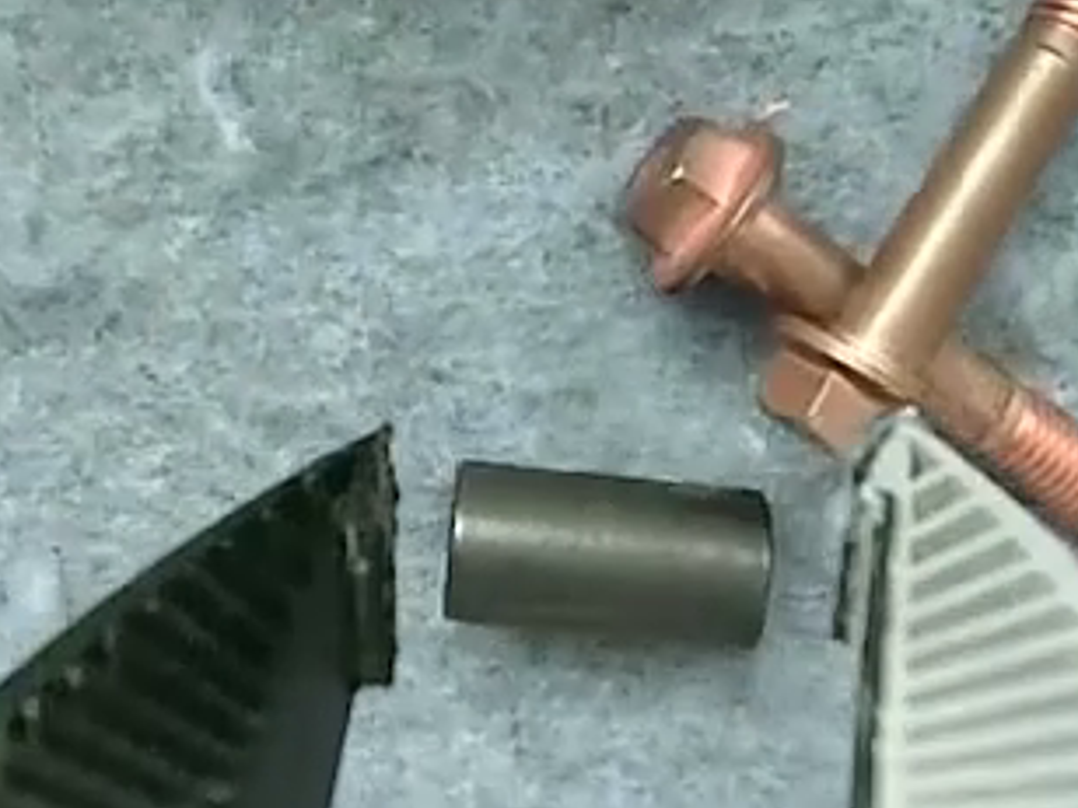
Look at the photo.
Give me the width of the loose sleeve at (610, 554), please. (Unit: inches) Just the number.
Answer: 0.7
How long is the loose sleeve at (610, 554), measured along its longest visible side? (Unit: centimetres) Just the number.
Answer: 3.4
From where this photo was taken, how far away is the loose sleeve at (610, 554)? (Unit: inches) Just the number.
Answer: 6.6
